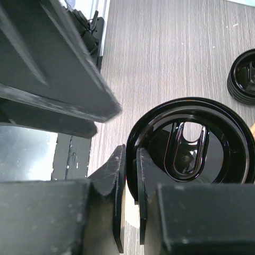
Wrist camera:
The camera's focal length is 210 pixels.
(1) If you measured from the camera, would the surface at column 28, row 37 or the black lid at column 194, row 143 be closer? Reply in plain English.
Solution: The surface at column 28, row 37 and the black lid at column 194, row 143 differ in depth, and the closer of them is the surface at column 28, row 37.
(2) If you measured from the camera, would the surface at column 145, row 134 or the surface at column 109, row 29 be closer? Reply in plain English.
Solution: The surface at column 145, row 134 and the surface at column 109, row 29 differ in depth, and the closer of them is the surface at column 145, row 134.
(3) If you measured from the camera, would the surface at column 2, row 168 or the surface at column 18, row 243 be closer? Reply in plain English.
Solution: The surface at column 2, row 168 and the surface at column 18, row 243 differ in depth, and the closer of them is the surface at column 18, row 243.
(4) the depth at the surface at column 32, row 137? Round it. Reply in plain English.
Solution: The z-distance from the camera to the surface at column 32, row 137 is 59 cm.
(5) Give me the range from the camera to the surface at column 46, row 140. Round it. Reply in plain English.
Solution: From where the picture was taken, the surface at column 46, row 140 is about 56 cm away.
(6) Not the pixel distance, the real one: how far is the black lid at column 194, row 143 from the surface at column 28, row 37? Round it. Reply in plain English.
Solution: The distance of the black lid at column 194, row 143 from the surface at column 28, row 37 is about 12 cm.
